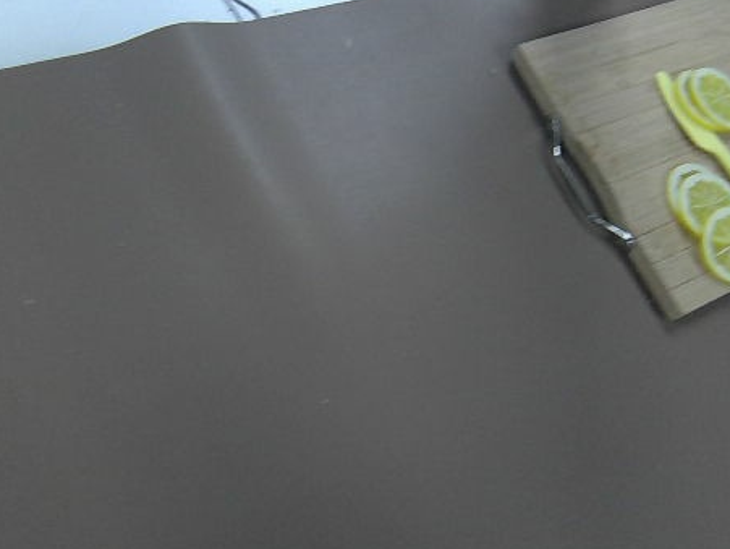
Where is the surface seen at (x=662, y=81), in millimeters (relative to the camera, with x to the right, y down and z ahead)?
(239, -154, 602)

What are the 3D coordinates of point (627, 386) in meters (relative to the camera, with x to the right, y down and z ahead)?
(0.183, 0.078, 0.520)

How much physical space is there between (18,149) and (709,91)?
1.677 feet

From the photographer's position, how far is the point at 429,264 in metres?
0.515

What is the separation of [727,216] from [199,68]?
39.6 cm

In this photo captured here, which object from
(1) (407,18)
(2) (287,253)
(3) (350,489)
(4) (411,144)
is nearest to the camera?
(3) (350,489)

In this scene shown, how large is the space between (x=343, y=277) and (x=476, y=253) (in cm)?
9.9

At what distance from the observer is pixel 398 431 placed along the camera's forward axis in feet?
1.536

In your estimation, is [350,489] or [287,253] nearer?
[350,489]

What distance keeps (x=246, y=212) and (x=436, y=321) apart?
0.144m

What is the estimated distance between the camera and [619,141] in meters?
0.573

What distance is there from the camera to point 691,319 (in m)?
0.554

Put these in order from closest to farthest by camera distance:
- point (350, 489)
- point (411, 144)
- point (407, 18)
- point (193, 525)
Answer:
1. point (193, 525)
2. point (350, 489)
3. point (411, 144)
4. point (407, 18)

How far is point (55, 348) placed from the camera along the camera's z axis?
43.4 cm

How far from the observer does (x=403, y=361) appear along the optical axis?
48.5 cm

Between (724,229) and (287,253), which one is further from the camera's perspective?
(724,229)

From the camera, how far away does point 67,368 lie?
432mm

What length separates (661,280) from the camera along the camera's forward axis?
0.539 meters

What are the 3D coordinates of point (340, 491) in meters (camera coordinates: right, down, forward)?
(-0.014, 0.129, 0.447)

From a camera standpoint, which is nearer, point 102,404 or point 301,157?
point 102,404

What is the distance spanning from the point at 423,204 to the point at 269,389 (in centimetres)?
17.1

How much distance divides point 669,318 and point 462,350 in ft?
0.543

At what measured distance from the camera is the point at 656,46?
61.9cm
